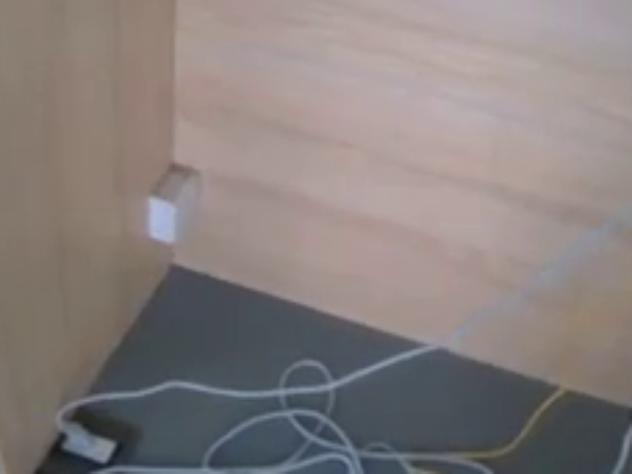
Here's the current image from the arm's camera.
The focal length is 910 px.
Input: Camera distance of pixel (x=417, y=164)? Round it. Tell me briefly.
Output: By my estimate, pixel (x=417, y=164) is 123 cm from the camera.
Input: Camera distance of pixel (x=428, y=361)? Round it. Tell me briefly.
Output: By my estimate, pixel (x=428, y=361) is 139 cm from the camera.
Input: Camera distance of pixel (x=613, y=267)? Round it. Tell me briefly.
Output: By my estimate, pixel (x=613, y=267) is 124 cm from the camera.
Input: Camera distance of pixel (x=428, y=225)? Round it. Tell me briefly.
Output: By my estimate, pixel (x=428, y=225) is 129 cm from the camera.
